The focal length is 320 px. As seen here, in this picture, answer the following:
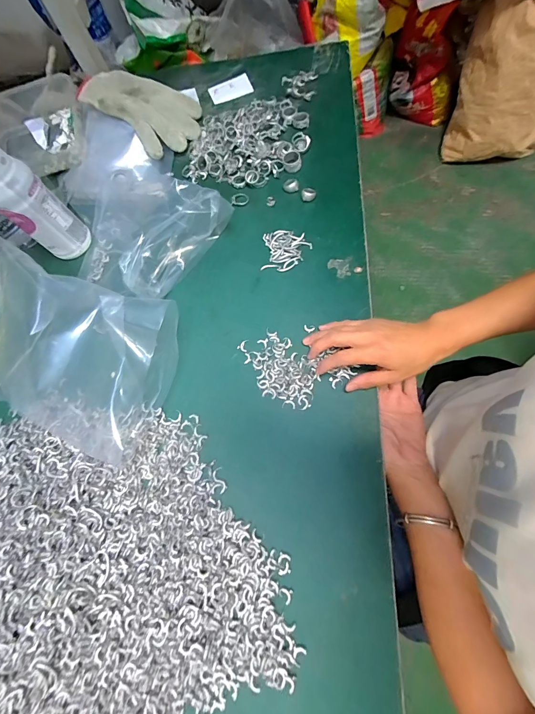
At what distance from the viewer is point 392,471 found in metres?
0.378

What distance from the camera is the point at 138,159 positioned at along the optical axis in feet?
1.693

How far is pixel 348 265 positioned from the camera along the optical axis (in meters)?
0.434

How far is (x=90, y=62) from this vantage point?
51.0cm

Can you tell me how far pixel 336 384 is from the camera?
0.390 m

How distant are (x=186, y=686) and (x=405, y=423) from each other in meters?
0.345

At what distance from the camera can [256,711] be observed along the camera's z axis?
12.61 inches

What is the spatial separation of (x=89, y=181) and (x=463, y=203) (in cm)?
133.7

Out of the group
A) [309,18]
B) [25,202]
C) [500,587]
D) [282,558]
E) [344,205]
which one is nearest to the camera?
[500,587]

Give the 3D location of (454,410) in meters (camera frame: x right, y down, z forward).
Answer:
(0.217, 0.060, 0.383)

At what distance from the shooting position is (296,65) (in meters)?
0.549

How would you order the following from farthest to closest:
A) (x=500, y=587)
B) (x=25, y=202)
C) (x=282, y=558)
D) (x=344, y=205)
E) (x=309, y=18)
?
(x=309, y=18) → (x=344, y=205) → (x=25, y=202) → (x=282, y=558) → (x=500, y=587)

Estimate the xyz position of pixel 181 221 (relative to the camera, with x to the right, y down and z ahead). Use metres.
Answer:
(-0.122, -0.193, 0.444)

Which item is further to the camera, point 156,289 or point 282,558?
point 156,289

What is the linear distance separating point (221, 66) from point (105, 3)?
1.464 meters

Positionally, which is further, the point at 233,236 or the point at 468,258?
the point at 468,258

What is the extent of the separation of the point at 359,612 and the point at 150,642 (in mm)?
206

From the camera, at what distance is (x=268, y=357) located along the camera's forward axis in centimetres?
41.0

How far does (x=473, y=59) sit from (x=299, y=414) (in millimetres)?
1536

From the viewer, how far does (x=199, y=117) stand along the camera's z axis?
0.547 m

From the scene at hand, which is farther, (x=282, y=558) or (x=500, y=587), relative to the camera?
(x=282, y=558)

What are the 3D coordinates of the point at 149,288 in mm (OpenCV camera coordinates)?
(-160, -95, 431)

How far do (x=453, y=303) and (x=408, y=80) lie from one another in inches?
38.46
